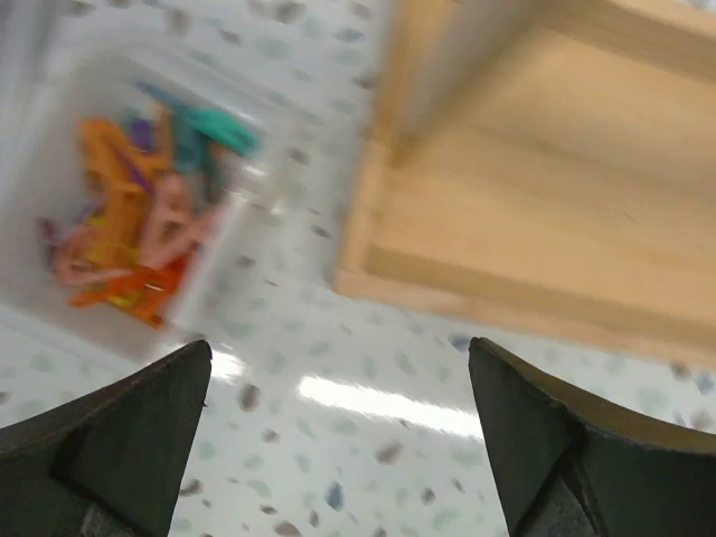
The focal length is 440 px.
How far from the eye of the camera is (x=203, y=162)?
0.882ft

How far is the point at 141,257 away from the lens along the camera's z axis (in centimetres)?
26.2

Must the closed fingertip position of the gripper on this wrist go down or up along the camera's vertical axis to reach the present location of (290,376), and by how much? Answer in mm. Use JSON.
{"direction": "down", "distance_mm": 53}

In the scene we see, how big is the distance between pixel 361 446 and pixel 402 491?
50 mm

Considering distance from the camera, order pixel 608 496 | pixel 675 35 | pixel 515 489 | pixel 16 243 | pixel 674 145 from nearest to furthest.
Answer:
pixel 608 496, pixel 515 489, pixel 16 243, pixel 675 35, pixel 674 145

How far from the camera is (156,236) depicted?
260mm

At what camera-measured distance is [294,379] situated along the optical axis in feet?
1.061

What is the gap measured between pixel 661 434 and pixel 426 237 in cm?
25.8

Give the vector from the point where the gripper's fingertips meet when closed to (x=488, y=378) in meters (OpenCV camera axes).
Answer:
(0.044, 0.007, -0.022)

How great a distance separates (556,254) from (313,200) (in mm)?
190

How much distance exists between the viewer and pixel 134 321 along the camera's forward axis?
27.4 centimetres

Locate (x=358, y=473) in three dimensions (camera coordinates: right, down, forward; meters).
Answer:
(-0.005, 0.156, 0.335)

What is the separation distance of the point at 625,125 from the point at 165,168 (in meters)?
0.335

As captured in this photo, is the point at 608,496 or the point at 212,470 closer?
the point at 608,496

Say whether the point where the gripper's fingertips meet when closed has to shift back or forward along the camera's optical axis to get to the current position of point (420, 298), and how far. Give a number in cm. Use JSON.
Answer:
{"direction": "forward", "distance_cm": 12.9}

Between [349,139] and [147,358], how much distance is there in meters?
0.195

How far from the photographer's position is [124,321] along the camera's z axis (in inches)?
10.52

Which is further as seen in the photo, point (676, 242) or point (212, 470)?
point (676, 242)

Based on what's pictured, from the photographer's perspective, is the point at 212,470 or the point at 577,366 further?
the point at 577,366

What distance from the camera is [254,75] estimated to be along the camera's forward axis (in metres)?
0.302

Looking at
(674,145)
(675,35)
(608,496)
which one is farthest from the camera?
(674,145)

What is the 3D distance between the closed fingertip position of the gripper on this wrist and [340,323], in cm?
17.7

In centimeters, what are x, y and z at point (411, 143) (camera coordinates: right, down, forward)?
(2.6, -7.3, 24.8)

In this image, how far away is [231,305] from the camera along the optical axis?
313 mm

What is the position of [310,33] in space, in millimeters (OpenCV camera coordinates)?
(-39, -168, 305)

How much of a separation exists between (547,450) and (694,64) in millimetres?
369

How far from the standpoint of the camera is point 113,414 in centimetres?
8.7
